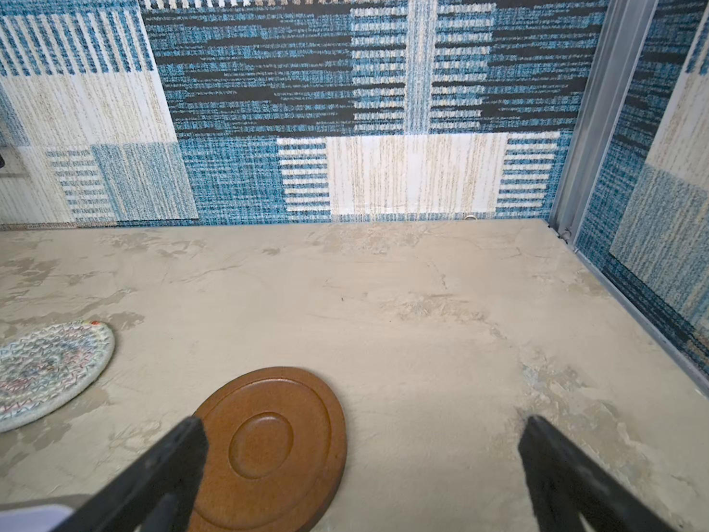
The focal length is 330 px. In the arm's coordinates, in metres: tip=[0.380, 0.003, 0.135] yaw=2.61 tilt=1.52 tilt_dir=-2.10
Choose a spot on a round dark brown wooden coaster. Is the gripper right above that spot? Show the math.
Round dark brown wooden coaster: at (274, 424)
Where the gripper would land: below the image
Error right in the image ≈ -0.063 m
Error up in the image ≈ 0.083 m
Image right, in the arm's axes = (cos(yaw), sin(yaw)) = (cos(2.61), sin(2.61)) = (-0.862, 0.507)
Image up, in the arm's axes = (-sin(yaw), cos(yaw)) = (-0.507, -0.862)
Move = error right × image right + error up × image up = -0.063 × (-0.862, 0.507) + 0.083 × (-0.507, -0.862) = (0.012, -0.103) m
Goal = tip + move = (0.380, 0.003) + (0.012, -0.103) = (0.392, -0.100) m
Distance to move = √(0.012² + (-0.103)²) = 0.104 m
Lined up (within 0.02 m)? 0.104 ≥ 0.02, so no
